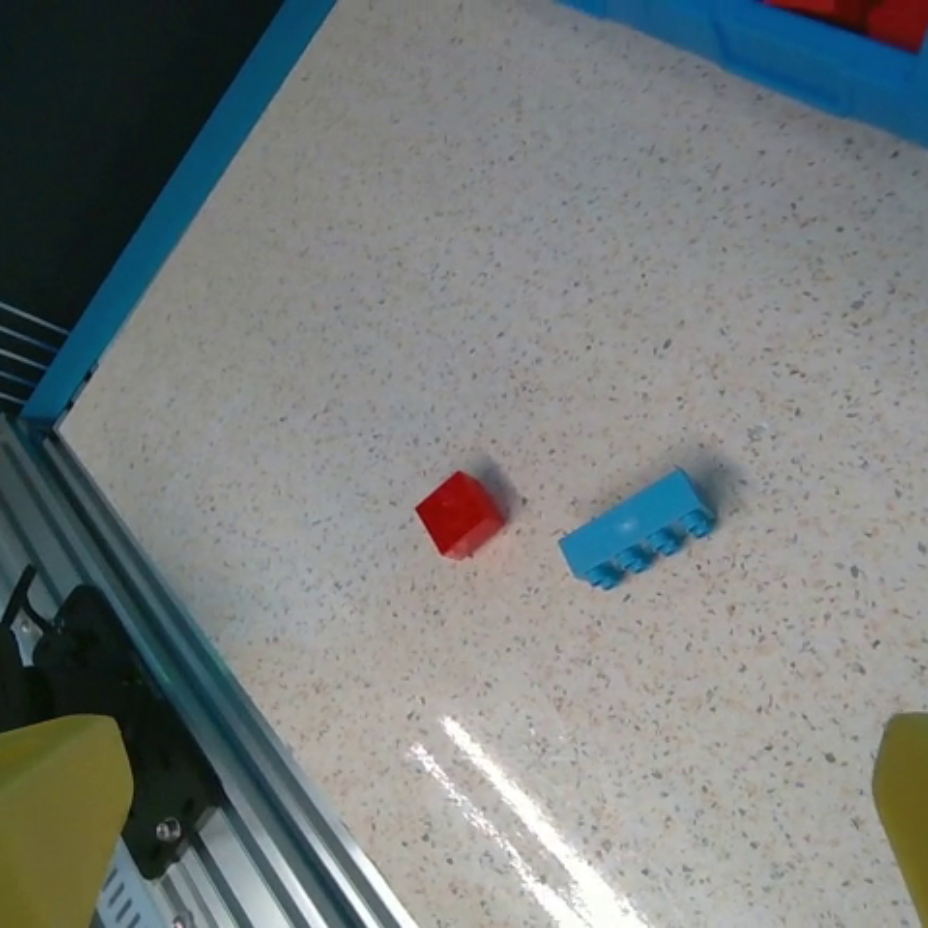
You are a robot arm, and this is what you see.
**Question:** If someone looks at this photo as it is, which side, right or left, should they search for the blue bin at [826, 66]?
**Answer:** Right

**Question:** Would turning the camera to the right make the blue bin at [826, 66] drift toward the edge of the frame?
**Answer:** No

